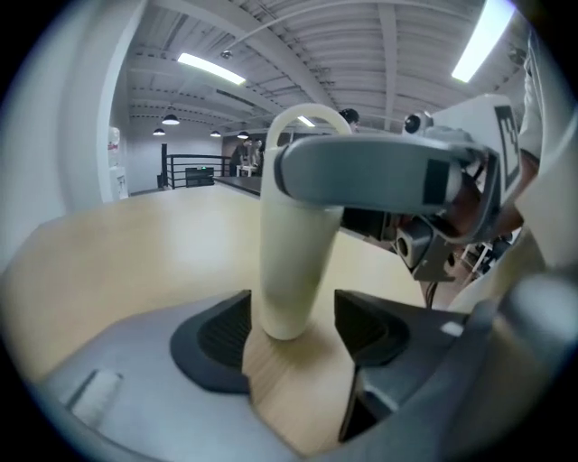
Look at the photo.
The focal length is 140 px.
Distance from pixel 304,347 to pixel 255,158?
[A] 186 cm
[B] 382 cm
[C] 90 cm
[D] 785 cm
=> B
How far back from the lens is pixel 255,158?
[A] 649 cm
[B] 328 cm
=> B
Which is farther from the spot the photo was taken from, pixel 236,153 or pixel 202,261?
[A] pixel 202,261
[B] pixel 236,153
=> B
Give me the range from the camera to pixel 350,259.
[A] 18 cm
[B] 49 cm
[C] 83 cm
[D] 30 cm
=> D
Please tell me whether pixel 304,347 or pixel 268,104 is farther from the camera.
[A] pixel 268,104
[B] pixel 304,347
=> A
From the camera, how far is pixel 414,256?
[A] 10 cm
[B] 16 cm
[C] 7 cm
=> A
